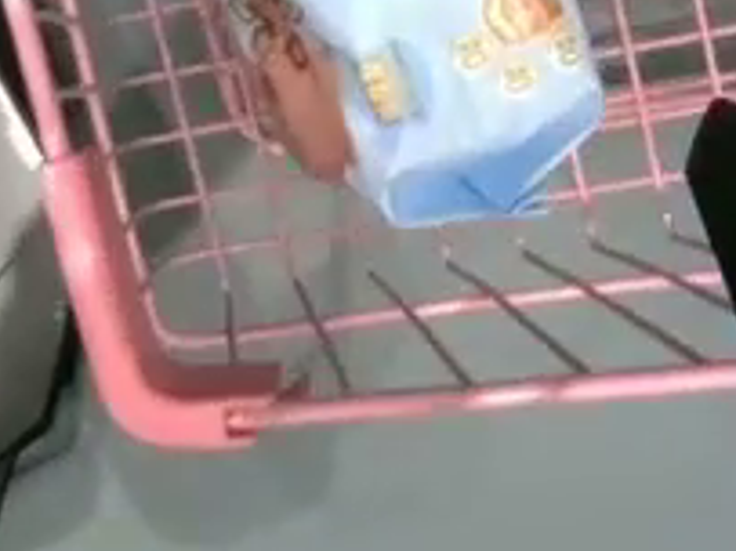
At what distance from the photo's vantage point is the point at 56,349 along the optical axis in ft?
2.67

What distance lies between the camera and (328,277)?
1.01 metres

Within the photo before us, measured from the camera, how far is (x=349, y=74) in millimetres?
299

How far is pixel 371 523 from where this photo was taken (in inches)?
42.19

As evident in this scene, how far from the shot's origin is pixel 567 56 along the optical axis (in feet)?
1.00

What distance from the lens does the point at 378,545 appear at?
1077mm

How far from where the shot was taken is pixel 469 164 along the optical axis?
1.011 ft

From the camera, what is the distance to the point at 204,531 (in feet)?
3.52
